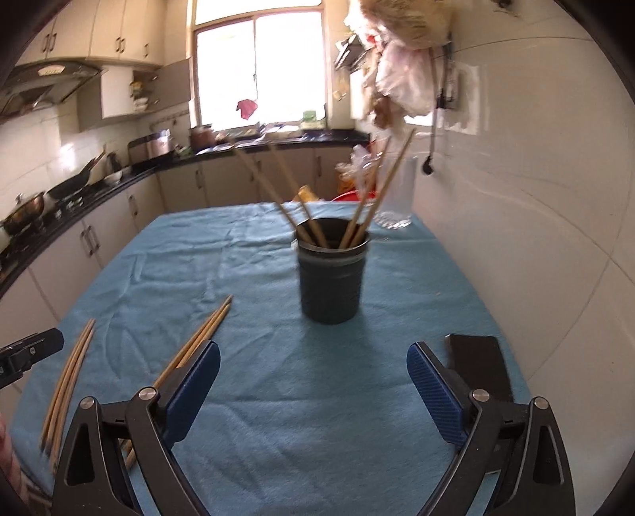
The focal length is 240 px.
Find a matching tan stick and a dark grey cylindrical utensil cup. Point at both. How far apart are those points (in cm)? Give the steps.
Matching tan stick: pixel (358, 237), depth ~ 25.4 cm
Dark grey cylindrical utensil cup: pixel (331, 273), depth ~ 23.5 cm
Offset across the image ~ 4.8 cm
Depth offset = 25.4 - 23.5 = 1.9 cm
Distance = sqrt(offset across the image**2 + depth offset**2) = sqrt(4.8**2 + 1.9**2) = 5.2 cm
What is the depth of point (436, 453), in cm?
14.6
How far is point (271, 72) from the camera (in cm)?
145.7
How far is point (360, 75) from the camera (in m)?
1.124
